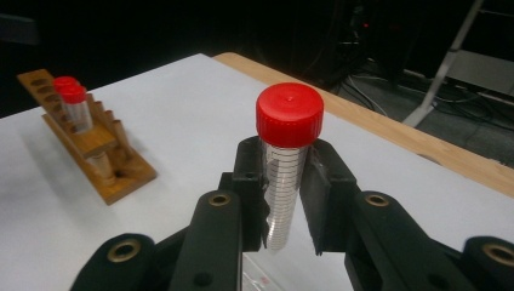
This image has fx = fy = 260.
the red cap_width: 17 millimetres
viewer distance to the red cap: 65 millimetres
